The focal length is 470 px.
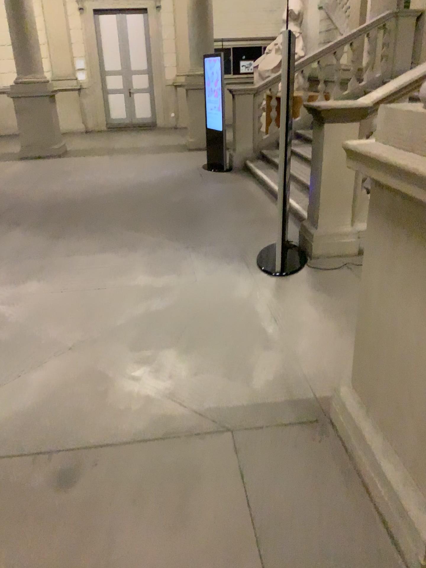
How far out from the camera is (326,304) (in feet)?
11.2

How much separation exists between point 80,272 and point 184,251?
0.99 m

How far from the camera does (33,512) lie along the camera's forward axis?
187cm

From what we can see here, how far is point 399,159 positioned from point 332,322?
1.83 m

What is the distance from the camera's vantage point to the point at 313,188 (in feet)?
13.3

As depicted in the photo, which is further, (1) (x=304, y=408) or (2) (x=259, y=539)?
(1) (x=304, y=408)

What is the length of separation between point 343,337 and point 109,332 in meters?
1.53

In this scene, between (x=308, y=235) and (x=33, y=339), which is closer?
(x=33, y=339)

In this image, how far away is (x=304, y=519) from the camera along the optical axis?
5.89 feet

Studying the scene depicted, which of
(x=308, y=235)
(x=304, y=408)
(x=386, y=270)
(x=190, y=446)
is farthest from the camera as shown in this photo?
(x=308, y=235)

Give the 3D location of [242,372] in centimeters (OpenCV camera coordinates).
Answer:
(17, 54, 268)

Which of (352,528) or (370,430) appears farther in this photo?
(370,430)

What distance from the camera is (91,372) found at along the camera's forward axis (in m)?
2.73

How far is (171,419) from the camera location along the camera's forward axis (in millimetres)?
2334

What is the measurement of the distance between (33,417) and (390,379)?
173cm

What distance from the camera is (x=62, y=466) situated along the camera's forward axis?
2.08 meters

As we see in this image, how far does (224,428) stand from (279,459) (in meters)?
0.32

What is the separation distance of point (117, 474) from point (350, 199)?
3.10 m

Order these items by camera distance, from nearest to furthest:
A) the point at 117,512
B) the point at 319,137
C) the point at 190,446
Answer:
the point at 117,512, the point at 190,446, the point at 319,137

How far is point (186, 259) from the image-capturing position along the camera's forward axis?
429cm

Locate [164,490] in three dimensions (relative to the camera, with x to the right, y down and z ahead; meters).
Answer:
(-0.20, 0.87, 1.94)

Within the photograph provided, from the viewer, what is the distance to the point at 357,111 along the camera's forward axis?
3.68m

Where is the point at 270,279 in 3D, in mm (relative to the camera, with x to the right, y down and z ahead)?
(474, 14, 3816)
